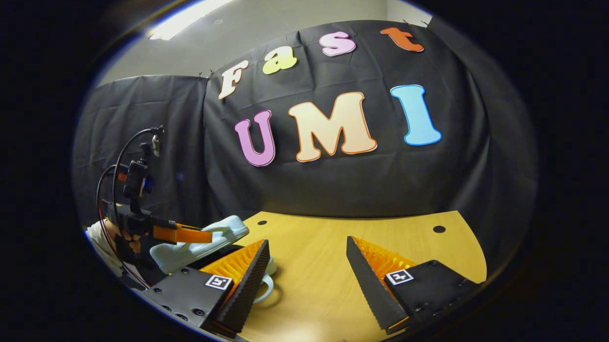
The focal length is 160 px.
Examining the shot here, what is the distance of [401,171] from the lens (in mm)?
561

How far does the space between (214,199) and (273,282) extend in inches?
36.61

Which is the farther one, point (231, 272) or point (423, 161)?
point (423, 161)

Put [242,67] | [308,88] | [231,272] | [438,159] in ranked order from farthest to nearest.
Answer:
1. [242,67]
2. [308,88]
3. [438,159]
4. [231,272]

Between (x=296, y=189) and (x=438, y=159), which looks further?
(x=296, y=189)

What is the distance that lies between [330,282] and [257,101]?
0.99 metres

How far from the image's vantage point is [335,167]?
67.8 cm

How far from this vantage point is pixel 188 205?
86.1cm

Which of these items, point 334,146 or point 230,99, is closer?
point 334,146

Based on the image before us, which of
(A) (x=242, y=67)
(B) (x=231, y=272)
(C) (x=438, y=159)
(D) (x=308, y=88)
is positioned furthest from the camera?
(A) (x=242, y=67)

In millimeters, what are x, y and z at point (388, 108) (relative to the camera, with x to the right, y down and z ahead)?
(353, -303, 543)

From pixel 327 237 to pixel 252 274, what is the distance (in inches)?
21.99

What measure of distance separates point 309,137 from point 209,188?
891mm

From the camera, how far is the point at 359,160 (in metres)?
0.63

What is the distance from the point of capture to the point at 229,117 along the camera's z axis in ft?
2.92

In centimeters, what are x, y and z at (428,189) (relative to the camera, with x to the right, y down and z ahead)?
(53.4, 9.0, 51.7)

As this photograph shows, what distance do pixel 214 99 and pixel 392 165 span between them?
127.0cm

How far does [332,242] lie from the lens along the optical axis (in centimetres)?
54.1

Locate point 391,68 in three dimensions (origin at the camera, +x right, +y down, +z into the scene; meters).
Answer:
(0.403, -0.548, 0.489)

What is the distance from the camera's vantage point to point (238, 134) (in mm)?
860

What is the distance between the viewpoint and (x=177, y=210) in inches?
30.37

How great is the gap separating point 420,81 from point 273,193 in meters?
1.01

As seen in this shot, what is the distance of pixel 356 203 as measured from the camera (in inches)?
26.33
